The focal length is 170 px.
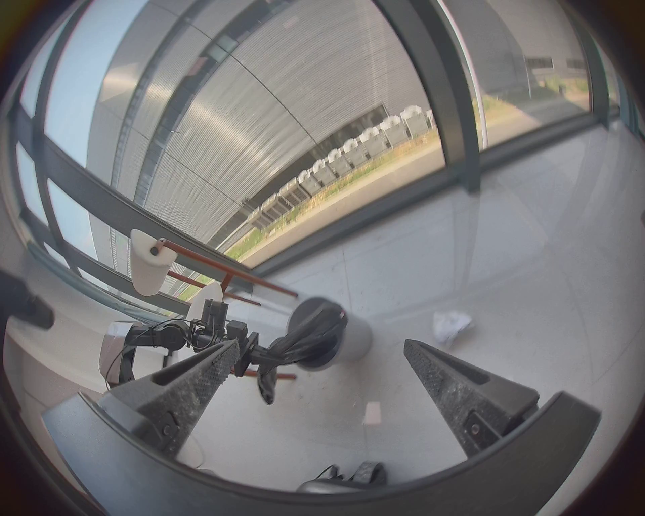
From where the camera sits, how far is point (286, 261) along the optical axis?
42.11 inches

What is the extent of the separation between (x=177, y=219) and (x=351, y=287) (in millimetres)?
1059

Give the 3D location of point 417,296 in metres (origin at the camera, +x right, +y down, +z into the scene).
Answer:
(0.344, 0.135, 0.568)

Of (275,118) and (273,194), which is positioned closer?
(275,118)

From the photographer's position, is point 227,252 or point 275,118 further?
point 227,252

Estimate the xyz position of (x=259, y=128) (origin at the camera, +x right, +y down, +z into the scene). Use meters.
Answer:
(-0.228, -0.484, 0.537)

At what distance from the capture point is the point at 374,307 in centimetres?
65.1

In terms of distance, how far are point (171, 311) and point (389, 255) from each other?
259.4 cm

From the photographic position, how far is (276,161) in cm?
65.2

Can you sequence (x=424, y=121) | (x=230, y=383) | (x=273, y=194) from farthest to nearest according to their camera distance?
(x=230, y=383) > (x=273, y=194) > (x=424, y=121)

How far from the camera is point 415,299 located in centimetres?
56.7

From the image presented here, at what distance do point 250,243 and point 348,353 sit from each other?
882mm

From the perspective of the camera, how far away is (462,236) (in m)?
0.542

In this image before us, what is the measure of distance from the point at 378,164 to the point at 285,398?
1149 mm

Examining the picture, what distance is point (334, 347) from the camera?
425 millimetres

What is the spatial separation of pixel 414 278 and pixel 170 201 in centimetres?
124.1

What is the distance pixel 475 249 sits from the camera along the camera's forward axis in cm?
49.2

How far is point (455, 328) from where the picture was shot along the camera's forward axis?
1.320 ft

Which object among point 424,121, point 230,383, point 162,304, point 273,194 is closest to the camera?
point 424,121

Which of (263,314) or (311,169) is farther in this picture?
(263,314)

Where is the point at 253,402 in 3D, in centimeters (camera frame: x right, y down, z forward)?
(-38.7, 82.2, 78.5)

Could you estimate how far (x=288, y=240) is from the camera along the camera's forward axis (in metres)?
1.055

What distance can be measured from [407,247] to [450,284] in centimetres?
22.8
